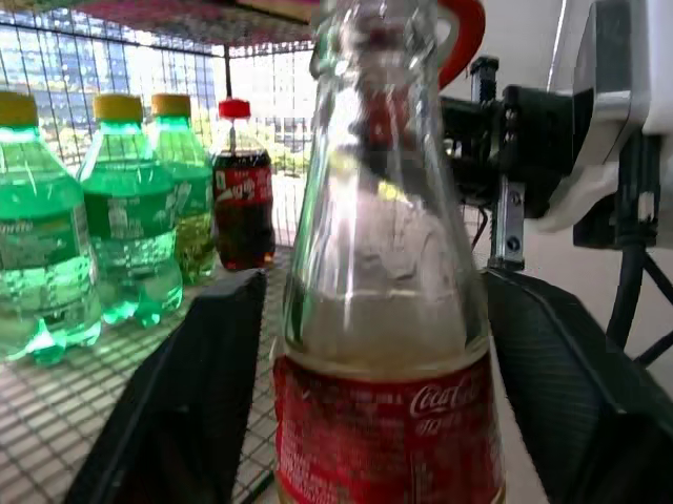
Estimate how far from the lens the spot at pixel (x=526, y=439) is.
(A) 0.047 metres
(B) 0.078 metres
B
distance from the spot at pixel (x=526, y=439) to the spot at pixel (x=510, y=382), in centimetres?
1.1 centimetres
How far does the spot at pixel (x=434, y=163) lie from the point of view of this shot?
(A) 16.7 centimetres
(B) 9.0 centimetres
B
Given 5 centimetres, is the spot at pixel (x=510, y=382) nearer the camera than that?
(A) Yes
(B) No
B
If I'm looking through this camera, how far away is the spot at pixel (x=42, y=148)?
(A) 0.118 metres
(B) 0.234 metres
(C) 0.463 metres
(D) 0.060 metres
B
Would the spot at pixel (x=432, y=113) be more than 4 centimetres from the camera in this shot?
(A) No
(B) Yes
B
